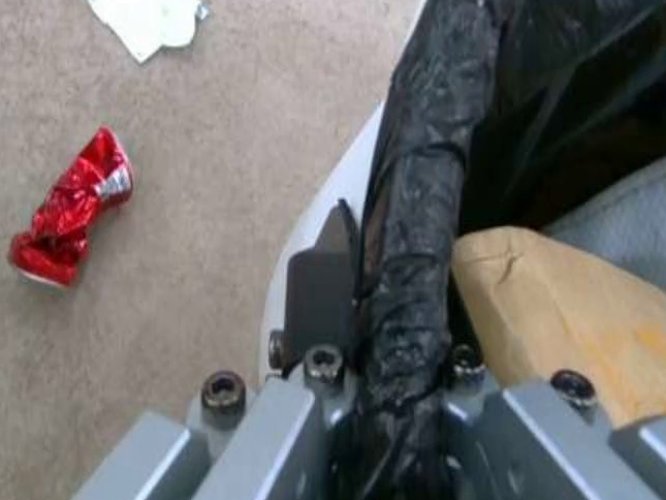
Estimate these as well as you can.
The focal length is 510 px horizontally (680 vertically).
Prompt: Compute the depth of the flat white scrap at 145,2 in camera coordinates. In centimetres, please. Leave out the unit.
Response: 55.4

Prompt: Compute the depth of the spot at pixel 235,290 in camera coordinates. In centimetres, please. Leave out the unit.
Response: 48.3

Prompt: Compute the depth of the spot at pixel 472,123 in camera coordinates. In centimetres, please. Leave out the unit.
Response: 11.1

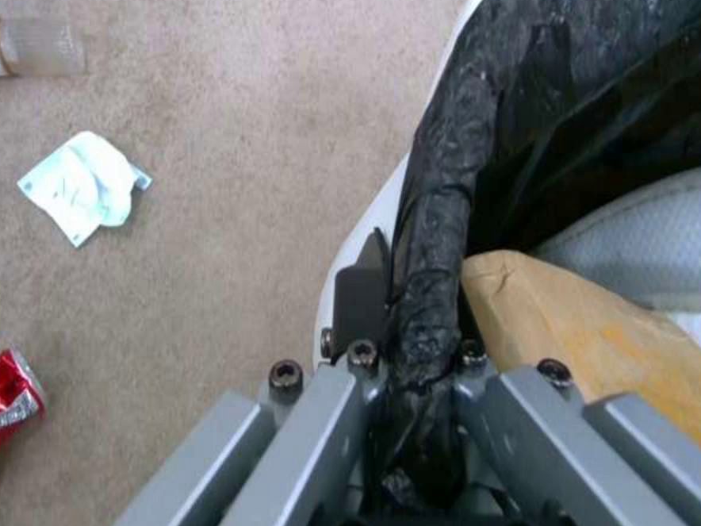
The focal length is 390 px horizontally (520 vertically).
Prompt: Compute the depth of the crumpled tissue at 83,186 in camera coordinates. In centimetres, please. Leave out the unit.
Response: 44.6

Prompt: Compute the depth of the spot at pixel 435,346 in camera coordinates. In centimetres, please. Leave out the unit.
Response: 9.9

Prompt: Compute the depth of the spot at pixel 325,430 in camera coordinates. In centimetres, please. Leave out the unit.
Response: 7.5

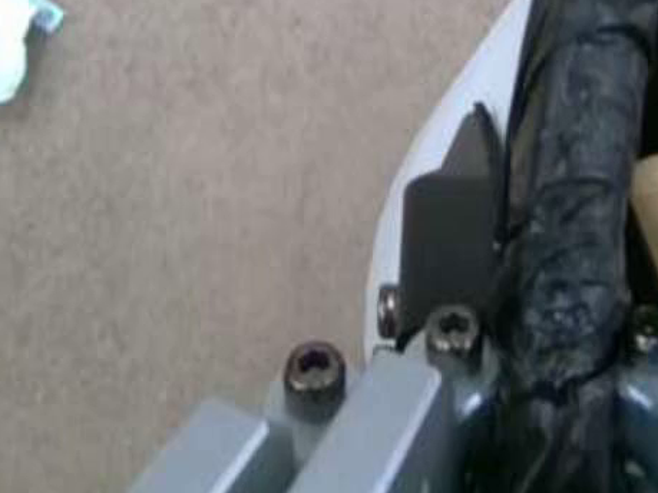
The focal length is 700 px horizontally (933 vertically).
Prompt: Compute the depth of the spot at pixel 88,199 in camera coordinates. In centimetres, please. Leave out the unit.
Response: 45.9

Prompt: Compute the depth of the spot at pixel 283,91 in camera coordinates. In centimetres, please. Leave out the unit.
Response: 49.3

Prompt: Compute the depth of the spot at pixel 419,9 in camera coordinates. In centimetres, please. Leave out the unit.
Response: 52.4

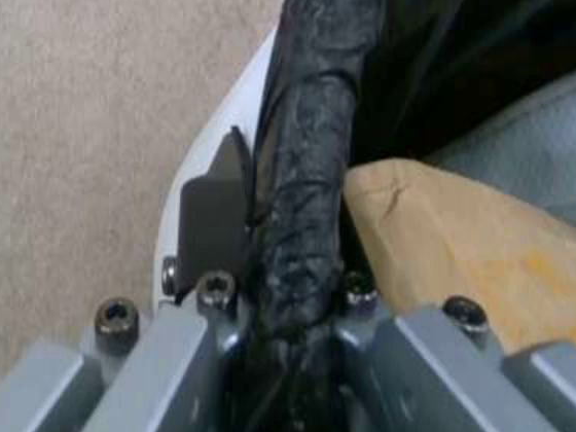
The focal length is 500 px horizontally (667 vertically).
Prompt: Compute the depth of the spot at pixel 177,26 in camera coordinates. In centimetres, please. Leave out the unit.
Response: 42.8

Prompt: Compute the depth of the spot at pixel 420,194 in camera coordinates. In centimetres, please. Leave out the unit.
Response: 13.1

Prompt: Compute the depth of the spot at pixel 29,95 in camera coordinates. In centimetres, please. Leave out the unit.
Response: 36.9

